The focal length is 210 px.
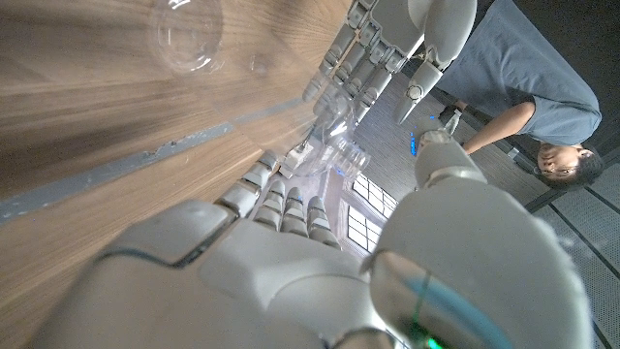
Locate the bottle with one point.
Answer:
[329, 146]

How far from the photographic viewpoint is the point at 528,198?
1751 millimetres

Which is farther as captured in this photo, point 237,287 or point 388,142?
point 388,142

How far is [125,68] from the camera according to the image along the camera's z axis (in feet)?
0.470

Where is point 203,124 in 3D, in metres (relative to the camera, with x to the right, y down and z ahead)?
(-0.127, -0.061, 0.248)

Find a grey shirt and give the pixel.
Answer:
(524, 82)

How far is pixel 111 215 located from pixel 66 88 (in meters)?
0.130

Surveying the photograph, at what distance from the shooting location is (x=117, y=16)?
12.4 centimetres

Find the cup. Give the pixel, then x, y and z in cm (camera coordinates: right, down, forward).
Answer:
(190, 36), at (-9.7, -10.5, 16.9)

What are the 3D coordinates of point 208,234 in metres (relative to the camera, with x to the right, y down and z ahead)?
(-0.033, 0.015, 0.068)

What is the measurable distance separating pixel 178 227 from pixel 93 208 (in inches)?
7.69

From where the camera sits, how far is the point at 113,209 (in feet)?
0.682

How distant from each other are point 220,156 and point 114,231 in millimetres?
146

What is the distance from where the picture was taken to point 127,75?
147 mm

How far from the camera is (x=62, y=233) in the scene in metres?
0.176

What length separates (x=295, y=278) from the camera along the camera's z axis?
0.209 ft

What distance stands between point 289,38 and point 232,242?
0.299 m

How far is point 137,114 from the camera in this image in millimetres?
170

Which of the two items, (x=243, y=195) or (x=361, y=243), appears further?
(x=361, y=243)

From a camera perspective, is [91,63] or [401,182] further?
[401,182]
